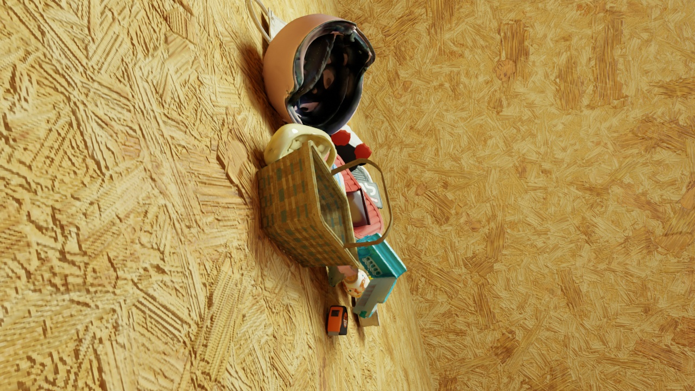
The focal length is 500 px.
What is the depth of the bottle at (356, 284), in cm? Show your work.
Endpoints: (366, 273), (346, 292)
Physical size: about 6.5 cm
Size in the image = sqrt((366 - 346)^2 + (292 - 273)^2) = 28 px
Distance = focal length * physical size / size in the image = 500 * 6.5 / 28 = 116.1 cm
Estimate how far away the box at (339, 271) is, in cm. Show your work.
Endpoints: (332, 167), (345, 277)
Physical size: about 23.4 cm
Size in the image = sqrt((345 - 332)^2 + (277 - 167)^2) = 111 px
Distance = focal length * physical size / size in the image = 500 * 23.4 / 111 = 105.4 cm
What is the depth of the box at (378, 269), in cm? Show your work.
Endpoints: (374, 233), (370, 317)
Physical size: about 17.1 cm
Size in the image = sqrt((374 - 370)^2 + (317 - 233)^2) = 84 px
Distance = focal length * physical size / size in the image = 500 * 17.1 / 84 = 101.8 cm
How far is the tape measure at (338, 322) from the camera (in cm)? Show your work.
Endpoints: (337, 305), (337, 335)
Physical size: about 5.9 cm
Size in the image = 335 - 305 = 30 px
Distance = focal length * physical size / size in the image = 500 * 5.9 / 30 = 98.3 cm
